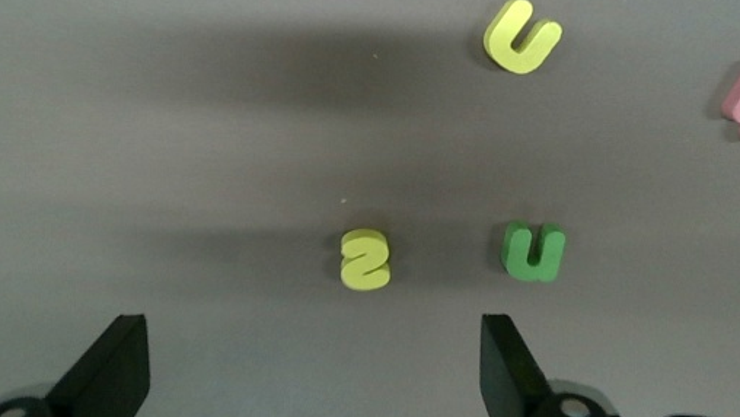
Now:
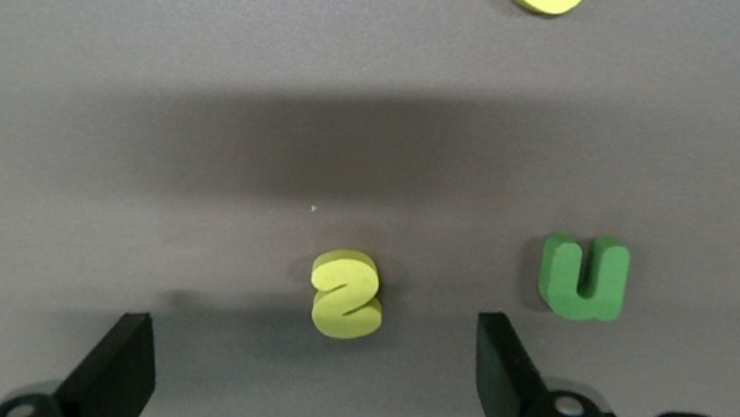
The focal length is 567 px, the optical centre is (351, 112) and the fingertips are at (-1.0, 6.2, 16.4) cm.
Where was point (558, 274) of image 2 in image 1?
[514, 249]
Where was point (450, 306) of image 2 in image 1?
[438, 268]
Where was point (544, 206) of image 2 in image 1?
[507, 200]
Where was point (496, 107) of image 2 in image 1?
[476, 133]
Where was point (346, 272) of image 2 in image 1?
[366, 246]
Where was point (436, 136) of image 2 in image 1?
[433, 150]
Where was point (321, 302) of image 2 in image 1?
[347, 266]
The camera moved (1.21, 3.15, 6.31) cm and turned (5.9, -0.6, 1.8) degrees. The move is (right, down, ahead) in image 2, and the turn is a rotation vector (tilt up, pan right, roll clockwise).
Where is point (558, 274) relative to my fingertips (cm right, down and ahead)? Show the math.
Same point in image 1: (514, 249)
Lens distortion: small
With the camera's turn undone = (514, 249) rotated by (-5.9, 0.6, -1.8) degrees = (531, 308)
Parallax in y = 308 - 274 = 34 px
Pixels from centre = 308 - 112 = 196 px
Depth = (focal length * move down - pixels from centre * move ahead) / parallax = (567 * 3.15 - 196 * 6.31) / 34 = (1786.05 - 1236.76) / 34 = 549.29 / 34 = 16.2 cm
Right of the camera = (x - centre x) * depth / focal length = (558 - 351) * 16.2 / 567 = 5.9 cm
Down from the camera = (y - centre y) * depth / focal length = (274 - 112) * 16.2 / 567 = 4.6 cm
From the fingertips = (right, down, depth) - fingertips = (5.9, 4.6, 16.2) - (-1.0, 6.2, 16.4) = (6.9, -1.6, -0.2) cm
Between the fingers? no
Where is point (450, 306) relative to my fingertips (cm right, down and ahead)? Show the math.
Same point in image 1: (438, 268)
Lens distortion: small
With the camera's turn undone = (438, 268) rotated by (-5.9, 0.6, -1.8) degrees = (453, 330)
Parallax in y = 330 - 306 = 24 px
Pixels from centre = 330 - 112 = 218 px
Depth = (focal length * move down - pixels from centre * move ahead) / parallax = (567 * 3.15 - 218 * 6.31) / 24 = (1786.05 - 1375.58) / 24 = 410.47 / 24 = 17.1 cm
Right of the camera = (x - centre x) * depth / focal length = (450 - 351) * 17.1 / 567 = 3.0 cm
Down from the camera = (y - centre y) * depth / focal length = (306 - 112) * 17.1 / 567 = 5.9 cm
From the fingertips = (right, down, depth) - fingertips = (3.0, 5.9, 17.1) - (-1.0, 6.2, 16.4) = (4.0, -0.3, 0.7) cm
Between the fingers? maybe
